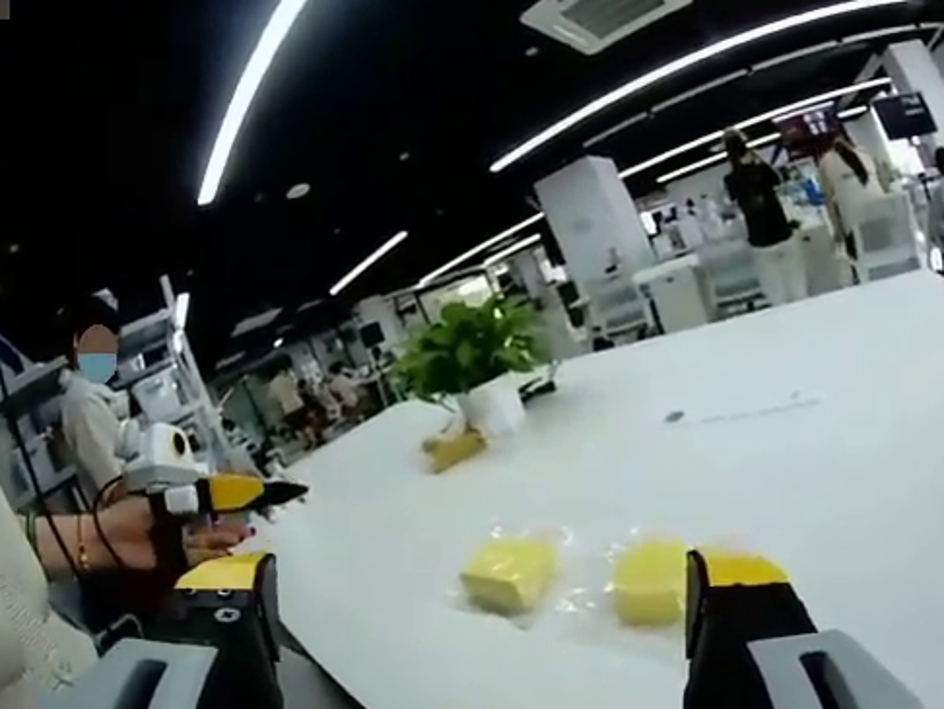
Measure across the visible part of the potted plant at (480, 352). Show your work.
Physical size: about 26.4 cm
Edges: (454, 399), (510, 301)
Size in pixels = sqrt((510 - 454)^2 + (399 - 301)^2) = 113 px
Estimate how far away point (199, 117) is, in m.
1.67
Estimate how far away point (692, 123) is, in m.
4.75
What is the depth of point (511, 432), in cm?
95.1
